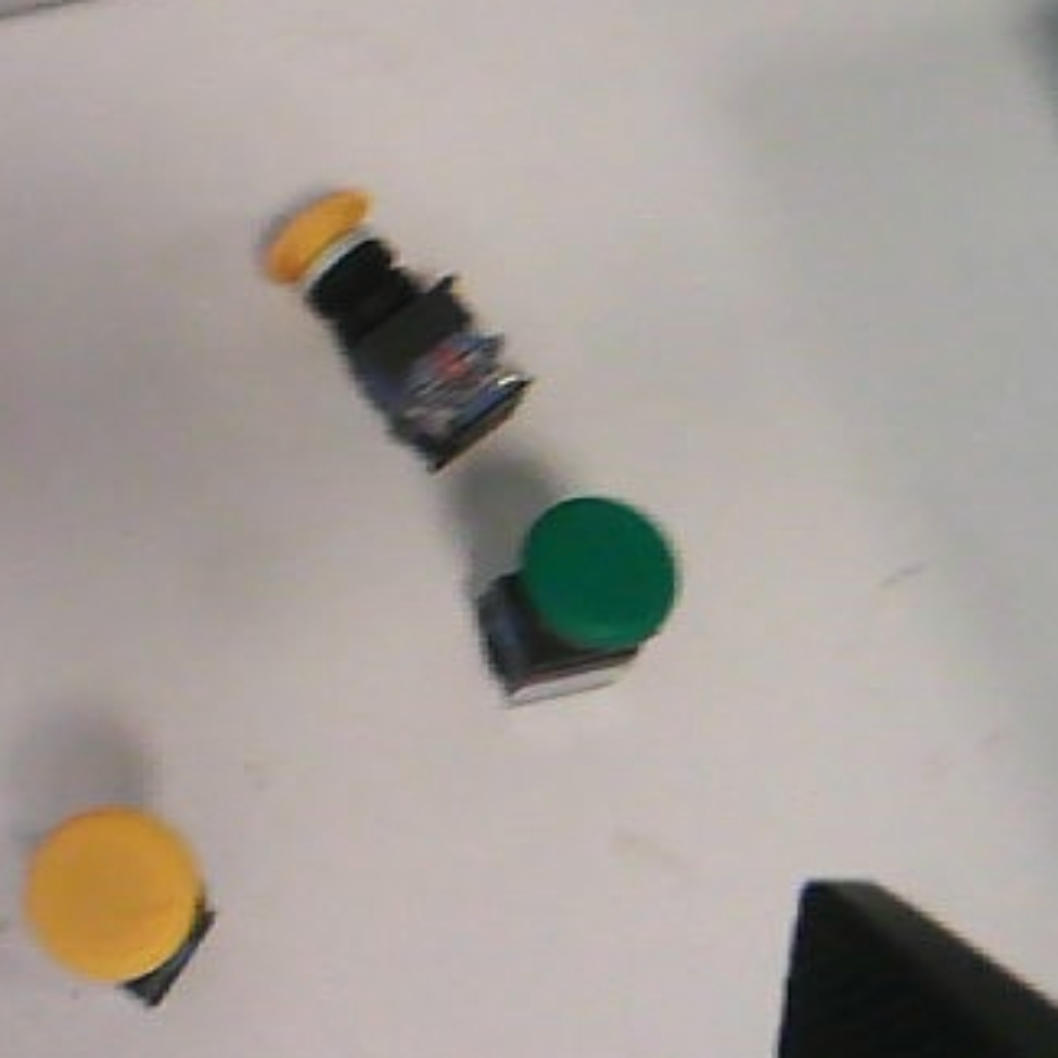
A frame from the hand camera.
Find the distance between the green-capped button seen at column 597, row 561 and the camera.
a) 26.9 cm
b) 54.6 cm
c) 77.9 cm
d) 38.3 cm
d)
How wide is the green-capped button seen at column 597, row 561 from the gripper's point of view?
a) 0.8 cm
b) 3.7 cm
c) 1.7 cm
b)
